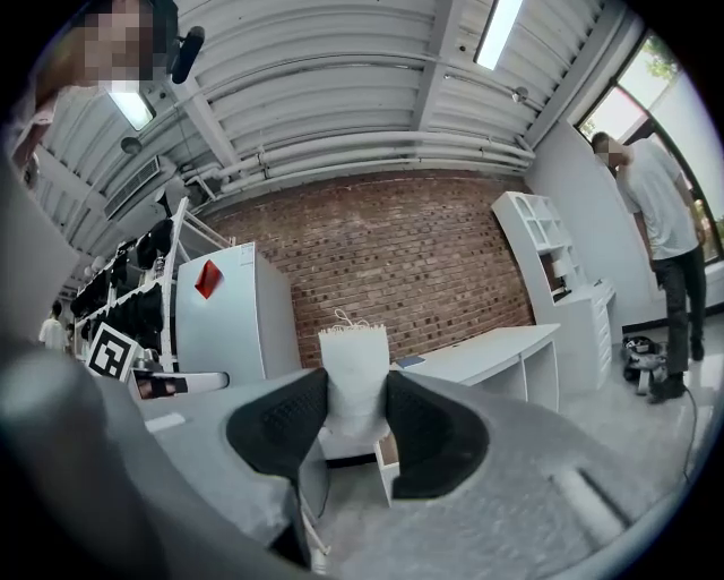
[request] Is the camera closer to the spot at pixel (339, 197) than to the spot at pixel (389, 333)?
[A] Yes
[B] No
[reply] B
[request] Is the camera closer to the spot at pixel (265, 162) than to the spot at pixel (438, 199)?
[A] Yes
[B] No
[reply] A
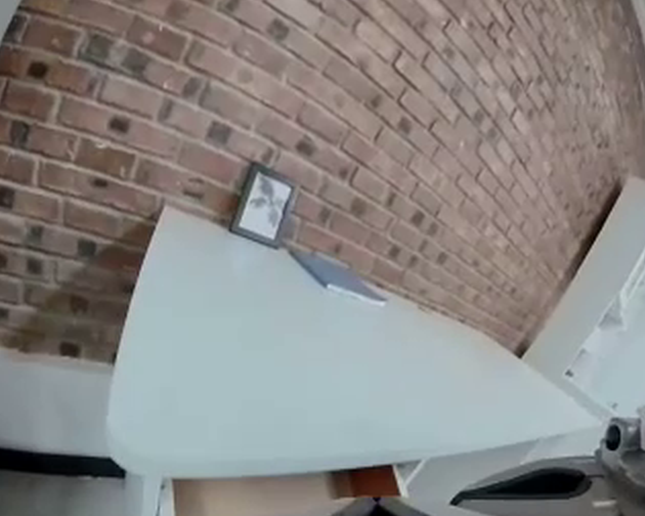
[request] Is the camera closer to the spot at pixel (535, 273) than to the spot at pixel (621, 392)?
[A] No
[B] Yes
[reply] B
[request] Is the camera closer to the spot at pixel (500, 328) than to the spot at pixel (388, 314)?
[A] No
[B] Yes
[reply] A
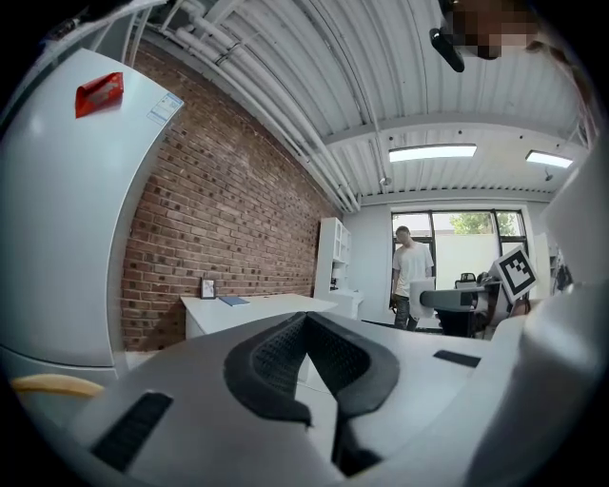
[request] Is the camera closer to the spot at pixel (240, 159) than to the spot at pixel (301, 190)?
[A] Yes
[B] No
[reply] A
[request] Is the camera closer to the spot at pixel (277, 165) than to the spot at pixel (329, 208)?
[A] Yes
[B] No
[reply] A
